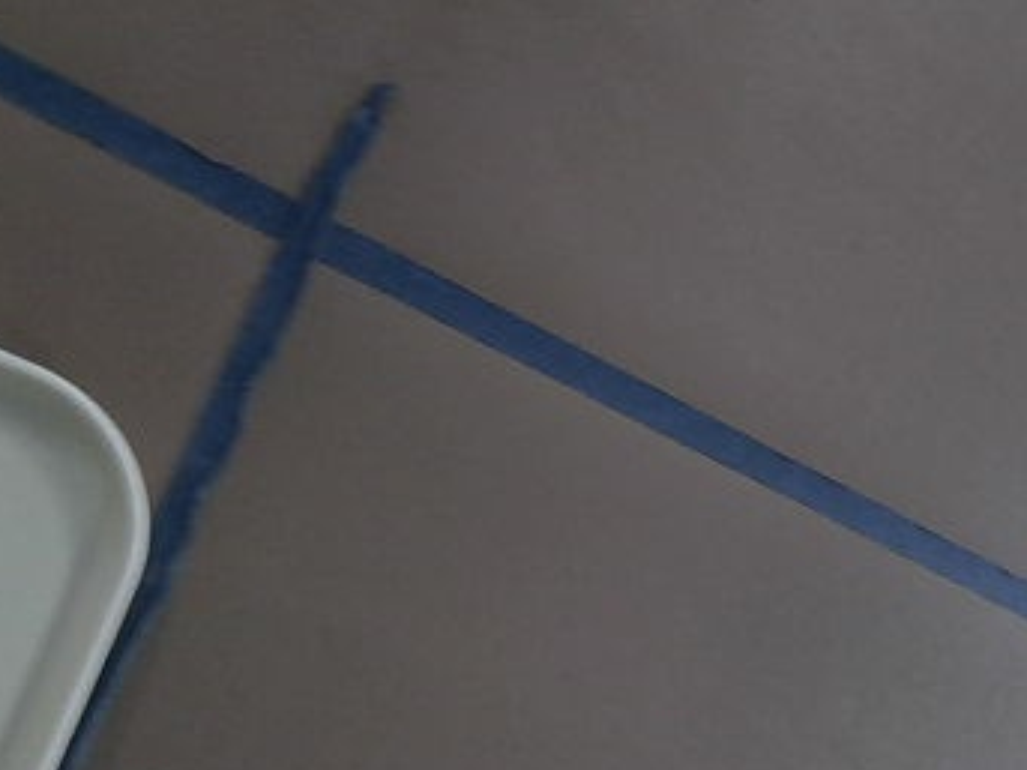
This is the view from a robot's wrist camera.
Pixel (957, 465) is 0.0 cm above the table.
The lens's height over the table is 31.1 cm.
